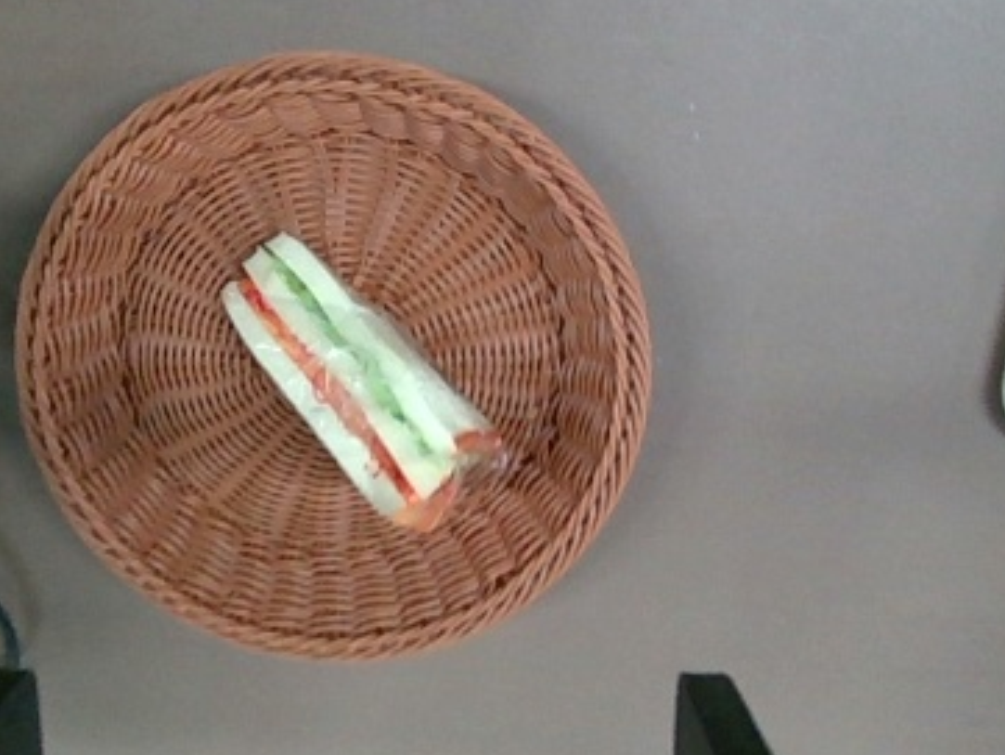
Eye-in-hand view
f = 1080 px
Which one is the better candidate to cover up the other by being placed over it, the basket at pixel (x=418, y=185) or the sandwich?
the basket

If the sandwich were laid flat and centered on top of the basket at pixel (x=418, y=185), would it overhang the edges?
no

